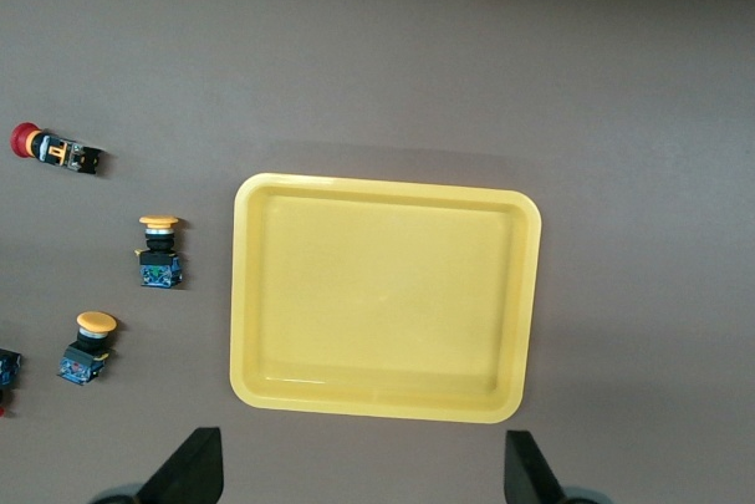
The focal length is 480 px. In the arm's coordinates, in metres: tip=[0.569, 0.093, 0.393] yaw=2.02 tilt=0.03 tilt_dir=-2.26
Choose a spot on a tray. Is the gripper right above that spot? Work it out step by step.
Tray: pixel (384, 296)
Where the gripper would land: (392, 287)
Offset right in the picture: about -0.010 m
Offset up in the picture: about -0.011 m
Picture right, in the arm's axes = (cos(yaw), sin(yaw)) = (cos(2.02), sin(2.02)) = (-0.434, 0.901)
Picture up, in the arm's axes = (-sin(yaw), cos(yaw)) = (-0.901, -0.434)
Move = offset right * picture right + offset up * picture up = -0.010 * (-0.434, 0.901) + (-0.011) * (-0.901, -0.434) = (0.014, -0.004) m
Goal = tip + move = (0.569, 0.093) + (0.014, -0.004) = (0.583, 0.089) m
Distance to move = sqrt(0.014^2 + (-0.004)^2) = 0.015 m
Lined up (within 0.02 m)? 0.015 < 0.02, so yes
